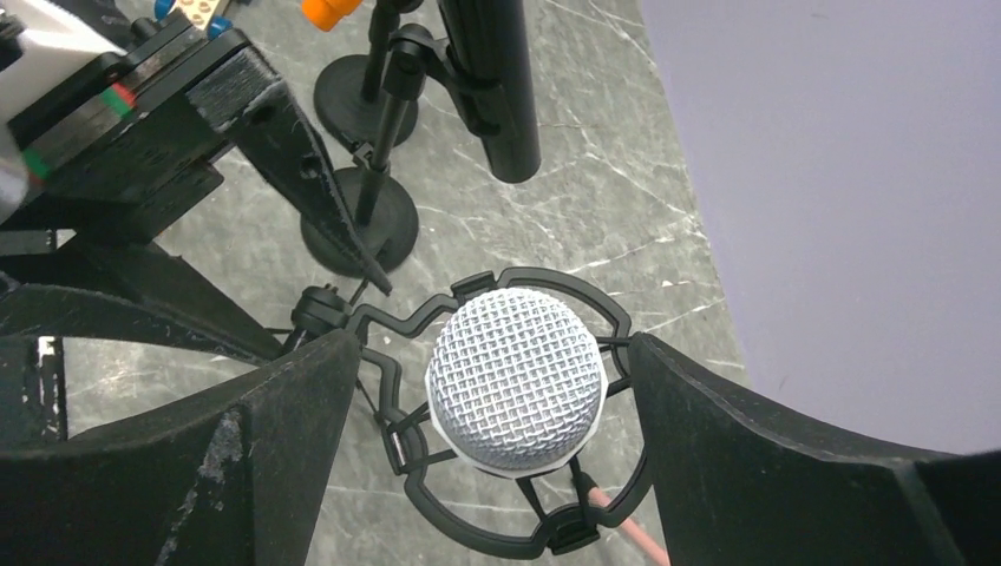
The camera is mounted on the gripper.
In reality, the microphone at (516,380) is 4 centimeters wide.
Of the microphone at (516,380) and the stand at (348,94), the one with the larger depth is the stand.
